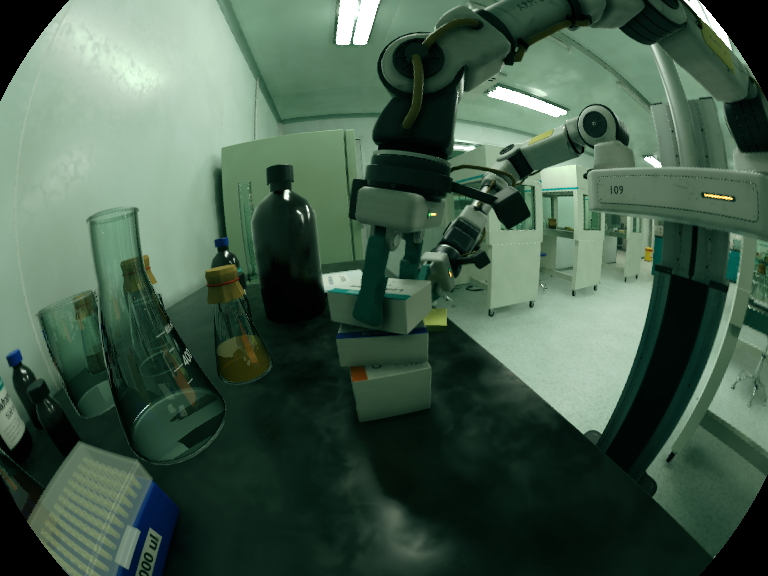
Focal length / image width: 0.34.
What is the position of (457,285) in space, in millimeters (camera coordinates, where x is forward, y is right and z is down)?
(3564, 1046, -36)

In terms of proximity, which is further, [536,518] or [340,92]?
[340,92]

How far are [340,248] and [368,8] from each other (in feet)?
4.83

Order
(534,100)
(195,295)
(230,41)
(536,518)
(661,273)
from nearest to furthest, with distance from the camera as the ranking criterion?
(536,518)
(661,273)
(195,295)
(230,41)
(534,100)

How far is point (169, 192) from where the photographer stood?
63.1cm

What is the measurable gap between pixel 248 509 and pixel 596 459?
26.8 cm

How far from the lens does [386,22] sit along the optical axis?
105.0cm

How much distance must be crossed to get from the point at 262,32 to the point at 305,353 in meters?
1.97

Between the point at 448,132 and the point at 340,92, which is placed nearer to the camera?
the point at 448,132

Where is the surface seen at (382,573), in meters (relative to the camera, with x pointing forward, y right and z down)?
(0.080, -0.001, 0.162)

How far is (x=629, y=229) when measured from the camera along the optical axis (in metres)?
2.71

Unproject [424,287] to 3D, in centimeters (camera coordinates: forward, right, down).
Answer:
(22.4, 3.6, 0.0)

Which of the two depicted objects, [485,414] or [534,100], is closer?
[485,414]

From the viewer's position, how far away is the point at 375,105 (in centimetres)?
250.7

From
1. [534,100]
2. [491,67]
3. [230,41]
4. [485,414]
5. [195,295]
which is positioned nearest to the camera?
[491,67]

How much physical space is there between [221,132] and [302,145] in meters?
0.54

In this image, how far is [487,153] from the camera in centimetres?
195.3

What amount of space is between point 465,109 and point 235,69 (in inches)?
105.48

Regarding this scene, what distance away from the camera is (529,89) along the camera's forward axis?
5.971ft

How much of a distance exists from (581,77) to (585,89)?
286mm

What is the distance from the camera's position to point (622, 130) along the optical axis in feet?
0.93

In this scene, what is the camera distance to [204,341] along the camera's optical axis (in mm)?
391

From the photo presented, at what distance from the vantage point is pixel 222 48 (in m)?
0.77
